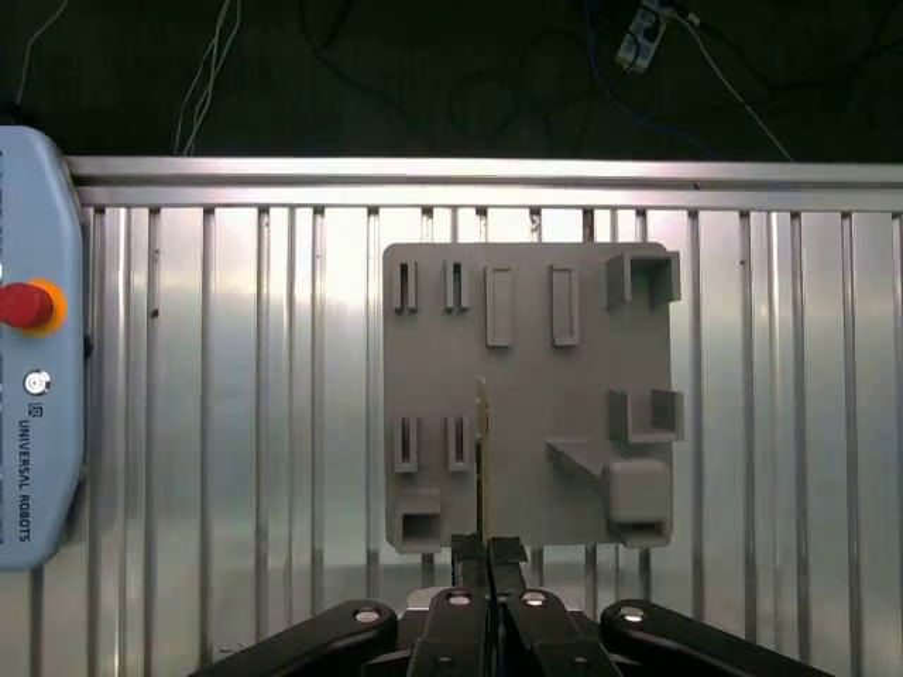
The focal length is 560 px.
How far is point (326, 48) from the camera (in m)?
1.247
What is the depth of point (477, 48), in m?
1.255
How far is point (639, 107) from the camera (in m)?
1.265
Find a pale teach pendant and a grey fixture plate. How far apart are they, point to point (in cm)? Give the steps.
Pale teach pendant: at (35, 367), depth ~ 36.5 cm
Grey fixture plate: at (522, 295), depth ~ 40.3 cm
Gap in the image plane ~ 32.9 cm
Depth gap = 40.3 - 36.5 = 3.8 cm
Straight-line distance = sqrt(gap in the image plane**2 + depth gap**2) = sqrt(32.9**2 + 3.8**2) = 33.1 cm
